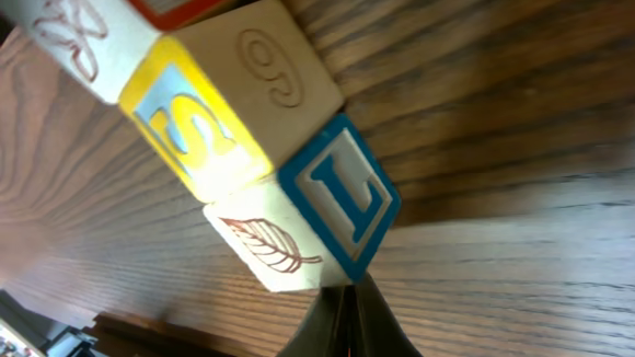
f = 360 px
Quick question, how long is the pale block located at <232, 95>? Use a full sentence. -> At its longest, the pale block located at <232, 95> measures roughly 4.1 centimetres.
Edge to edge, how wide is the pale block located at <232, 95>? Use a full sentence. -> Edge to edge, the pale block located at <232, 95> spans 2.9 centimetres.
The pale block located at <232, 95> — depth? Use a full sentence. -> The pale block located at <232, 95> lies at roughly 6.3 centimetres from the camera.
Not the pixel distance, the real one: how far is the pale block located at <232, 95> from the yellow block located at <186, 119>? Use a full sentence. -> Between the pale block located at <232, 95> and the yellow block located at <186, 119>, the distance is 1.2 centimetres.
